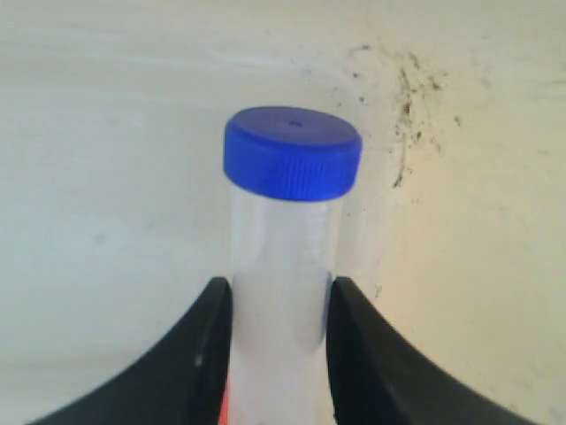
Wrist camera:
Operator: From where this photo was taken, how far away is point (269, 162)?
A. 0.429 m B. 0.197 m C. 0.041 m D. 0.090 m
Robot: D
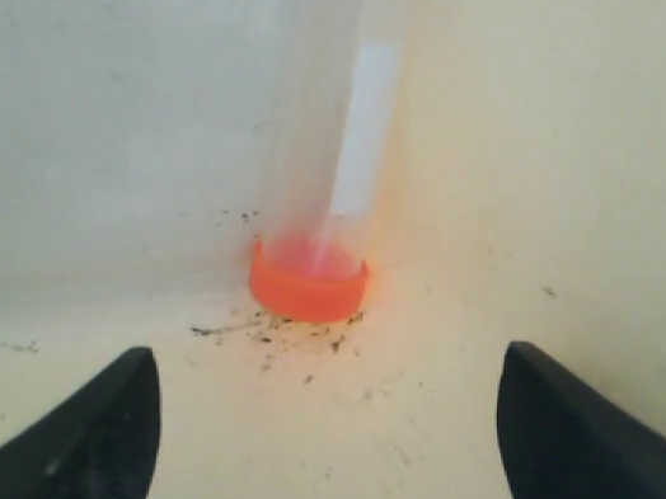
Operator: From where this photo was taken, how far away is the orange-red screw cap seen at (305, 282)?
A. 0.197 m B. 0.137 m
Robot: A
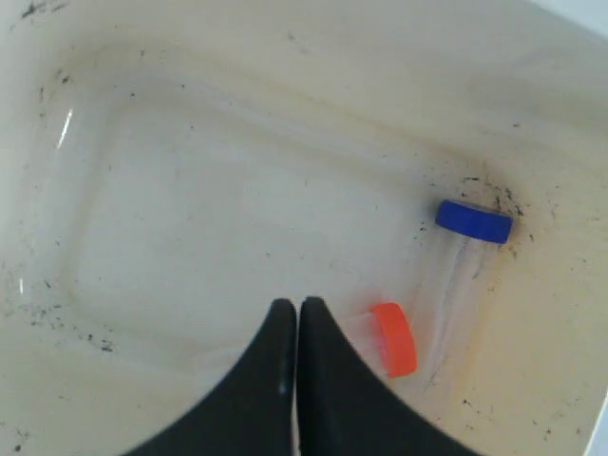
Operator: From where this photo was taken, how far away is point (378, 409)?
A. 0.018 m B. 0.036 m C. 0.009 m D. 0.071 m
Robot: D
